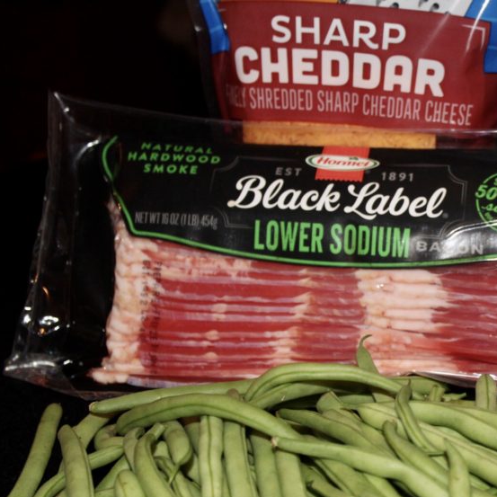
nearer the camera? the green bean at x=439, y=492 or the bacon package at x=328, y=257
Of the green bean at x=439, y=492 and the bacon package at x=328, y=257, the lower depth value goes to the green bean.
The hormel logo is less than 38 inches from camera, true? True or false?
True
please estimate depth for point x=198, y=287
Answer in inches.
Point x=198, y=287 is at a depth of 25.6 inches.
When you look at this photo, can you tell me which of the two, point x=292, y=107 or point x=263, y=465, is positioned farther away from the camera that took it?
Of point x=292, y=107 and point x=263, y=465, the one with the larger depth is point x=292, y=107.
